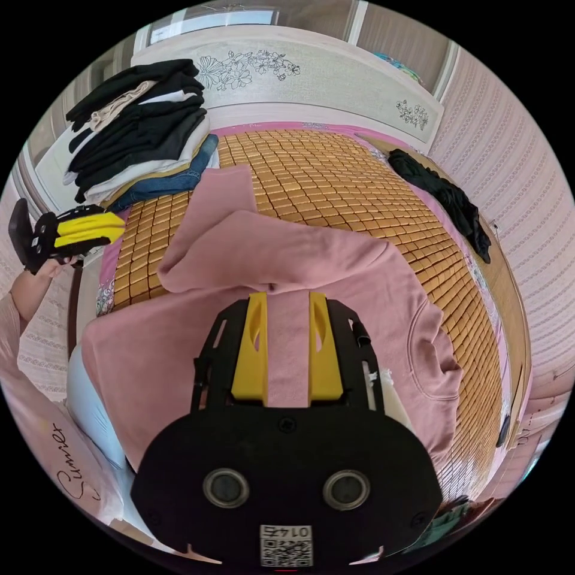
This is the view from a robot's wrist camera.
pixel [212, 241] camera range	0.24 m
closer one (pixel [413, 278], pixel [214, 284])	pixel [214, 284]
viewer distance to pixel [312, 268]	0.24 m
pixel [199, 314]/pixel [409, 285] farther from lens	pixel [409, 285]
